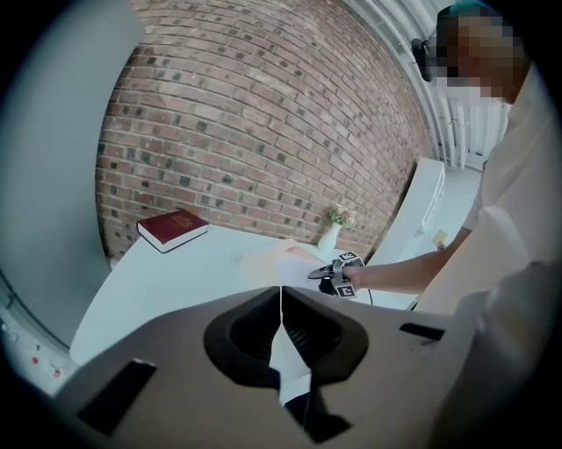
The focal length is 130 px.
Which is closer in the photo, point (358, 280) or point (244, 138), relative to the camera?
point (358, 280)

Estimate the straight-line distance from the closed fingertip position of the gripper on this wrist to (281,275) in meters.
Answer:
0.422

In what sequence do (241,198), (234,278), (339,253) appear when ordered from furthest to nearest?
(339,253), (241,198), (234,278)

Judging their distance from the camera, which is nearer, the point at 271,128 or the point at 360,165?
the point at 271,128

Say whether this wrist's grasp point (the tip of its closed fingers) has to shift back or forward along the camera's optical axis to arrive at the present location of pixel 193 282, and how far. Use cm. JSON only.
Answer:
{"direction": "forward", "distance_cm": 21.2}

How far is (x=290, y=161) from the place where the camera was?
2.131 feet

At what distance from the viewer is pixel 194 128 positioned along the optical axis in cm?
42.9

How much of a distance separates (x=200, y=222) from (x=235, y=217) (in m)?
0.191

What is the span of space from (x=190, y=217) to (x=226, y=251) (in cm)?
23.5

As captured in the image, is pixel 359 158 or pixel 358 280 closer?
pixel 358 280

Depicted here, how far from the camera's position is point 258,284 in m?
0.418

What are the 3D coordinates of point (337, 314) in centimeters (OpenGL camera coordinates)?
(3.1, -5.1, -6.3)

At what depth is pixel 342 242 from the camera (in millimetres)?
1127

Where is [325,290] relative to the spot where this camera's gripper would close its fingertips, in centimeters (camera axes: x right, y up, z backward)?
(15.1, -19.3, -33.8)

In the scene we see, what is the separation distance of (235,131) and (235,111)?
0.303 feet

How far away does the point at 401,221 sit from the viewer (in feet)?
3.837

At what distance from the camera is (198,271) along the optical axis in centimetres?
36.5

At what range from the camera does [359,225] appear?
3.690ft

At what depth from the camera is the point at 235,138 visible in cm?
51.2

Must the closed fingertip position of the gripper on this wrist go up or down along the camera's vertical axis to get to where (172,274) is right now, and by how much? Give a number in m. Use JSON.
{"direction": "down", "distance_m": 0.092}

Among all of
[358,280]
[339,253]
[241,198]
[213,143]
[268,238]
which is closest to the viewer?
[358,280]

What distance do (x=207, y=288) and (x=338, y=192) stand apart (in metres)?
0.896

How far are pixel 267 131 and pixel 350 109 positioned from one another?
0.574 metres

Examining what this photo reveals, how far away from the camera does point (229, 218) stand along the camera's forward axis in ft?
2.198

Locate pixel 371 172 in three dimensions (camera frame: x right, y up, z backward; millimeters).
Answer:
(711, 415, -898)

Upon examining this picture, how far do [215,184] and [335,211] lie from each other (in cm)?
72.5

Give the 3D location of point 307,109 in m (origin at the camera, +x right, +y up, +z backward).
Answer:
(0.130, 0.594, -0.548)
